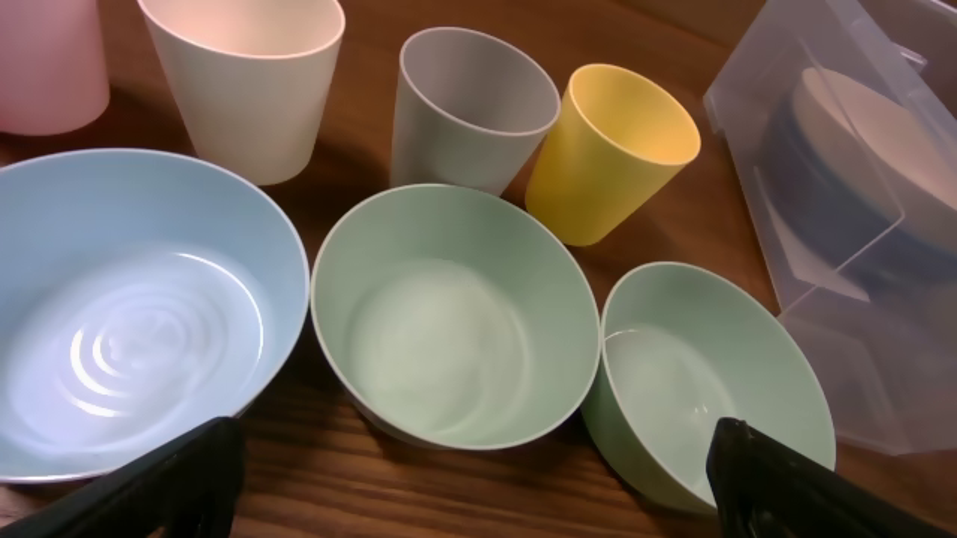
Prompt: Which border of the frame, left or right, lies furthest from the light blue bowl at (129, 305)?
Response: right

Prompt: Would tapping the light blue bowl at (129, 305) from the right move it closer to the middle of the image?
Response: no

